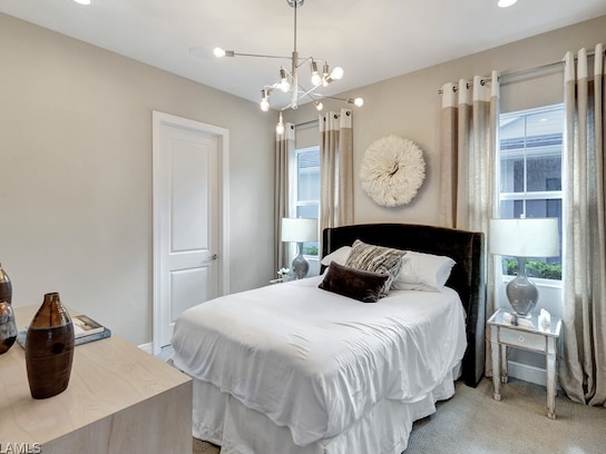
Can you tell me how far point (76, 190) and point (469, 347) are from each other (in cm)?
337

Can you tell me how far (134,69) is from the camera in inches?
123

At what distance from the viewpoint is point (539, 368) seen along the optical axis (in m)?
2.54

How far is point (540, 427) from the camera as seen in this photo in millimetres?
2046

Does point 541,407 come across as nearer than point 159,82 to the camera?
Yes

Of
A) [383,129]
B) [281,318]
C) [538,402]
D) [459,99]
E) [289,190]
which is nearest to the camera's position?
[281,318]

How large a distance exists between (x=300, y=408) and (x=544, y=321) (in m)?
1.93

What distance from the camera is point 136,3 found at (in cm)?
232

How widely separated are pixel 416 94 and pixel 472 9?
98 centimetres

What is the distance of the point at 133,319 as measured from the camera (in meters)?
3.17

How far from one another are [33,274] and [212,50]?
226cm

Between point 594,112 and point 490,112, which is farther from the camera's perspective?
point 490,112

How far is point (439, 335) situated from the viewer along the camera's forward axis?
219 cm

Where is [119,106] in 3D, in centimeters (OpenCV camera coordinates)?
(-161, -107, 305)

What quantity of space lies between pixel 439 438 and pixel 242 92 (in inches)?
145

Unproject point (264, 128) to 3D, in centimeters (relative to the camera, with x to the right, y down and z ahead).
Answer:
(-48, -125, 428)

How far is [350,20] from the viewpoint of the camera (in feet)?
7.92

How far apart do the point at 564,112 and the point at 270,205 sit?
10.4 feet

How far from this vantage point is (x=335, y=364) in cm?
150

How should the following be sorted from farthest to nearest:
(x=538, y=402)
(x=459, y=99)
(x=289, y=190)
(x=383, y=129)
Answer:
(x=289, y=190) > (x=383, y=129) > (x=459, y=99) > (x=538, y=402)

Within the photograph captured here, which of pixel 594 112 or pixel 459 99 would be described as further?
pixel 459 99

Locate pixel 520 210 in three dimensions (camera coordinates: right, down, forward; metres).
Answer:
(1.79, -0.13, 2.65)

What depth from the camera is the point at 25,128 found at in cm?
257
